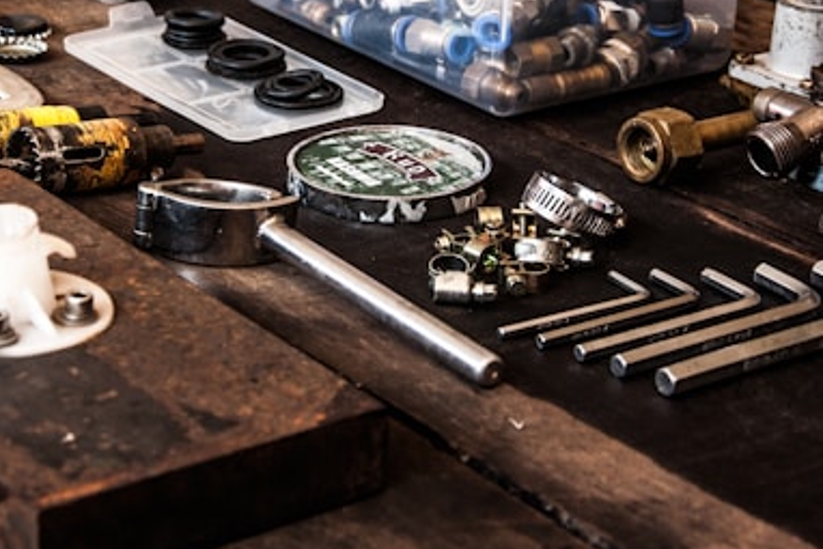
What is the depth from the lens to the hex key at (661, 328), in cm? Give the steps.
Edges: (573, 355), (751, 287)
Actual span parallel to the image plane ~ 9.3 cm
Span in pixels = sqrt((751 - 573)**2 + (355 - 287)**2) = 191 px
Focal length ~ 3300 px
Depth = focal length * actual span / span in pixels = 3300 * 9.3 / 191 = 160.7 cm
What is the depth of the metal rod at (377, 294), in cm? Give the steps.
Edges: (261, 227), (500, 378)
Actual span parallel to the image plane ~ 13.7 cm
Span in pixels = sqrt((500 - 261)**2 + (378 - 227)**2) = 283 px
Depth = focal length * actual span / span in pixels = 3300 * 13.7 / 283 = 159.8 cm
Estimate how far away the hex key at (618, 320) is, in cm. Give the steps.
Edges: (540, 349), (685, 281)
Actual span parallel to the image plane ~ 7.9 cm
Span in pixels = sqrt((685 - 540)**2 + (349 - 281)**2) = 160 px
Depth = focal length * actual span / span in pixels = 3300 * 7.9 / 160 = 162.9 cm
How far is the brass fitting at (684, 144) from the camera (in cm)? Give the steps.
Edges: (625, 173), (749, 110)
Actual span parallel to the image plane ~ 7.5 cm
Span in pixels = sqrt((749 - 625)**2 + (173 - 110)**2) = 139 px
Depth = focal length * actual span / span in pixels = 3300 * 7.5 / 139 = 178.1 cm
